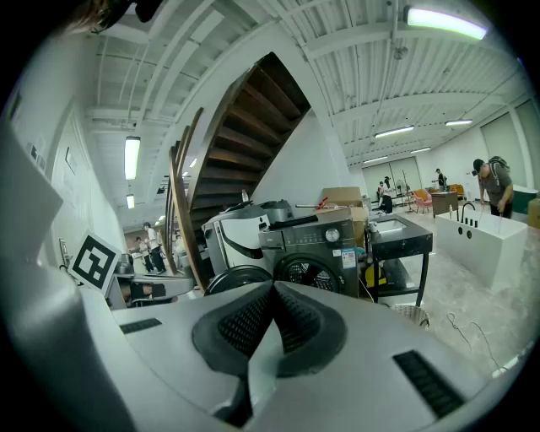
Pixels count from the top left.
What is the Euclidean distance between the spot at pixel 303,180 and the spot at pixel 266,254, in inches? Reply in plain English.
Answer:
Best guess: 67.6 in.
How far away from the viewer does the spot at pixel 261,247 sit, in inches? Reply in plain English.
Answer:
36.8 in, roughly.
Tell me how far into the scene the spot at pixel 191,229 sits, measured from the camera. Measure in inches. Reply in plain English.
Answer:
The depth is 70.8 in.
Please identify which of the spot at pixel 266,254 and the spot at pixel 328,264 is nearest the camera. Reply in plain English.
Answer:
The spot at pixel 328,264 is closer.
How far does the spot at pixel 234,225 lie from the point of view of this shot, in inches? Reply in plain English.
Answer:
The spot at pixel 234,225 sits about 47.1 in away.
